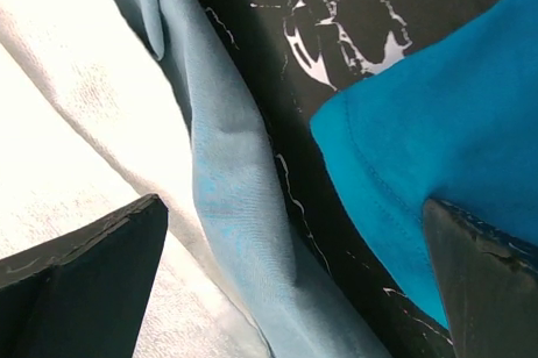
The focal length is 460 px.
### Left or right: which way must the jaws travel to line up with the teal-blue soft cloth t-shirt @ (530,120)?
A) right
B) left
A

